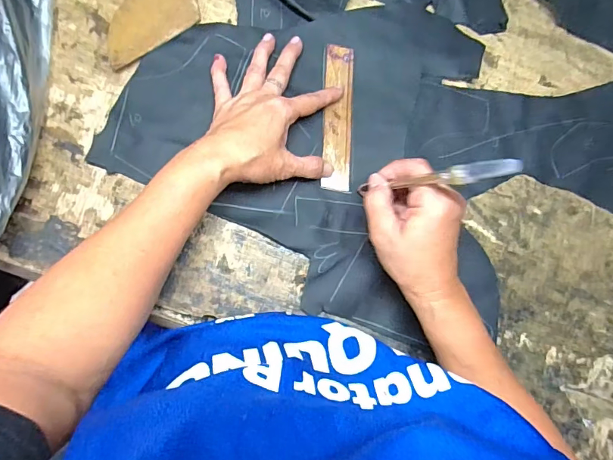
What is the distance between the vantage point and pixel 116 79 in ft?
1.242

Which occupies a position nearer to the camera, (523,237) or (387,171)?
(387,171)

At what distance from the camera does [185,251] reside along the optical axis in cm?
37.2

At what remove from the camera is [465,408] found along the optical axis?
24.8cm

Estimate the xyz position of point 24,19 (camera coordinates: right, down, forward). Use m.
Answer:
(-0.229, -0.171, 0.347)

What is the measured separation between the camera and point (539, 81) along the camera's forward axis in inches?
16.80

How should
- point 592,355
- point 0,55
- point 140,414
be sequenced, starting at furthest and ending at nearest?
point 592,355 → point 0,55 → point 140,414

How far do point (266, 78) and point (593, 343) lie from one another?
0.389 meters

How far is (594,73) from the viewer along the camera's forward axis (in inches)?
17.02

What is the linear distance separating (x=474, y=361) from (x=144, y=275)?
0.798ft

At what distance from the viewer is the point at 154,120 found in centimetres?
37.6

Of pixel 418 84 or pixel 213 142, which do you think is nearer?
pixel 213 142

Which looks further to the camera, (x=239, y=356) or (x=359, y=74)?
(x=359, y=74)

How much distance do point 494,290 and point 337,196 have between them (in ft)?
0.560

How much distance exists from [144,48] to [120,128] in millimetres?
75

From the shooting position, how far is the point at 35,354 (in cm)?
25.7

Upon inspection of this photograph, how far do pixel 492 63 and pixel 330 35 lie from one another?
164 millimetres

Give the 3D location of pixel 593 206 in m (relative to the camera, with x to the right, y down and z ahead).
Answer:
(0.280, -0.023, 0.417)

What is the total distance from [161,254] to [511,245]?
0.313m

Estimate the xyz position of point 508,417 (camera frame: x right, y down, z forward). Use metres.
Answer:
(0.112, 0.104, 0.238)

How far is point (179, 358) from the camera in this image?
31.3 centimetres

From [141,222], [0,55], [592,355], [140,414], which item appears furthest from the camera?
[592,355]

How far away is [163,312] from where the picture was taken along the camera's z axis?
0.367m
